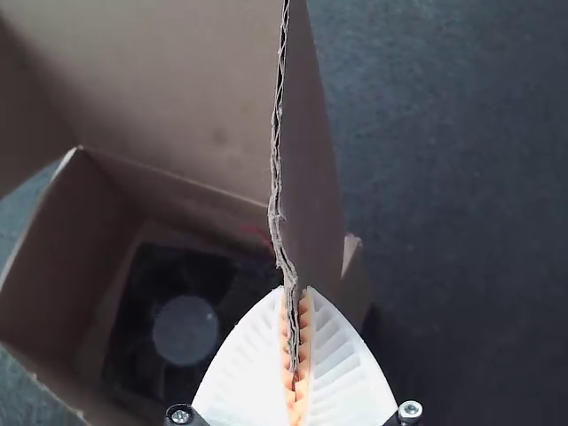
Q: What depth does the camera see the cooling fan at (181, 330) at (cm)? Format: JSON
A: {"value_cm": 28}
